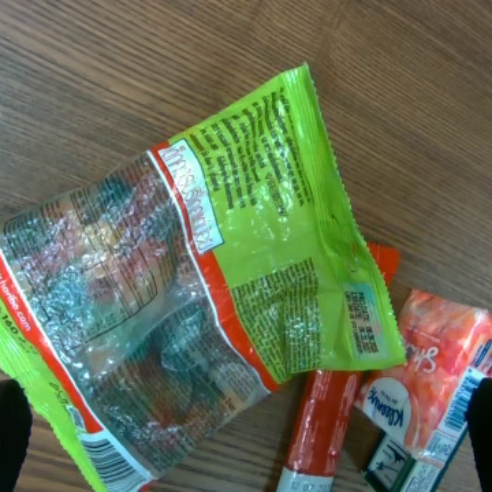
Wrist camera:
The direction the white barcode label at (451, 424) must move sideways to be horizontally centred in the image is left.
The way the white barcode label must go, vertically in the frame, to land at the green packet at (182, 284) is up.
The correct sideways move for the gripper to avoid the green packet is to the right.
